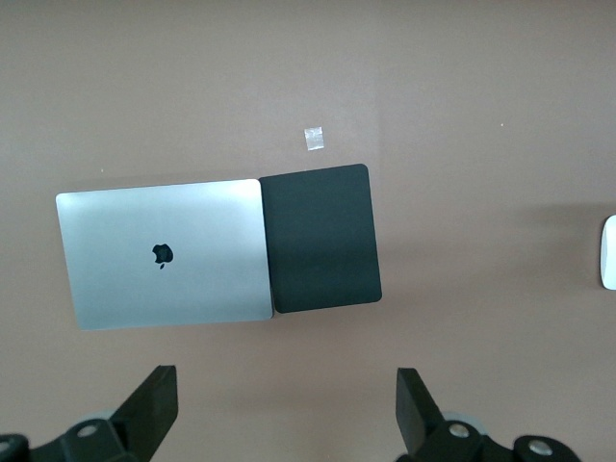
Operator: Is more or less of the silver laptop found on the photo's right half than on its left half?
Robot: less
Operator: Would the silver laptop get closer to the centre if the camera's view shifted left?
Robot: yes
